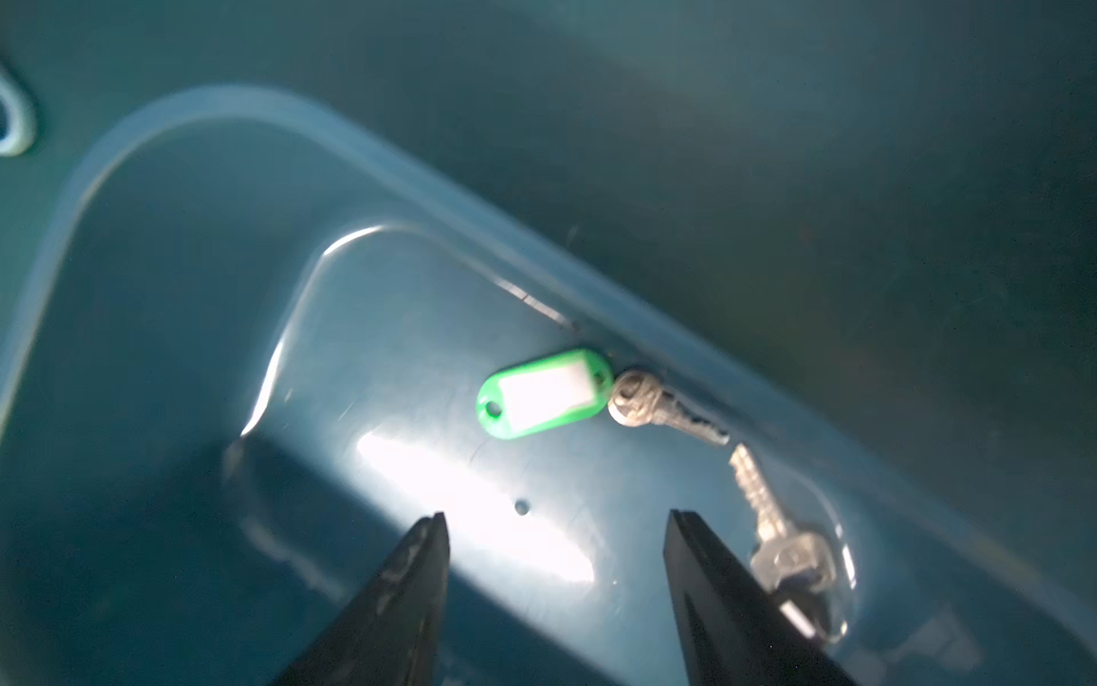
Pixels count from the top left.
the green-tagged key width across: 23 mm
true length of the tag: 49 mm
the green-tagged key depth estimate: 128 mm
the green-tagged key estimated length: 49 mm
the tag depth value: 130 mm
